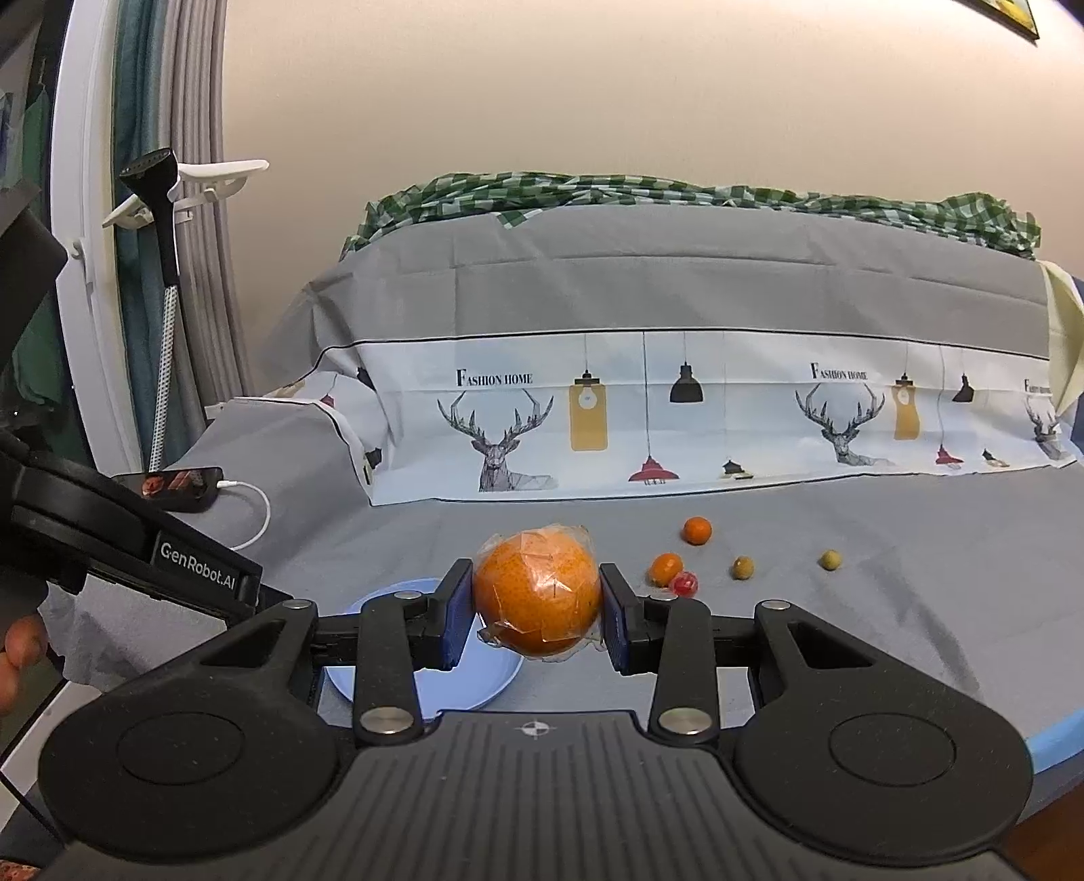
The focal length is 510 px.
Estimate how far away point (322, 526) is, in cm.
61.9
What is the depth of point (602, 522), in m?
0.689
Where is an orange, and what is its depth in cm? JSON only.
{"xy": [536, 588], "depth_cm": 11.5}
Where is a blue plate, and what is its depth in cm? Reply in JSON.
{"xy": [483, 671], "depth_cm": 44.2}
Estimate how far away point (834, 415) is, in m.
0.794
